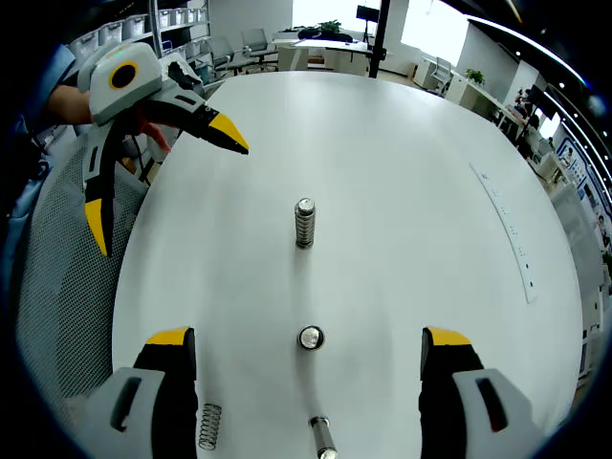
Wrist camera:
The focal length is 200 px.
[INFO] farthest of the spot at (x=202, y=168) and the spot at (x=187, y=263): The spot at (x=202, y=168).
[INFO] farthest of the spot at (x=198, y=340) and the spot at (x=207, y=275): The spot at (x=207, y=275).
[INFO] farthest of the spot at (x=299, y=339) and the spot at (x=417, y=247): The spot at (x=417, y=247).
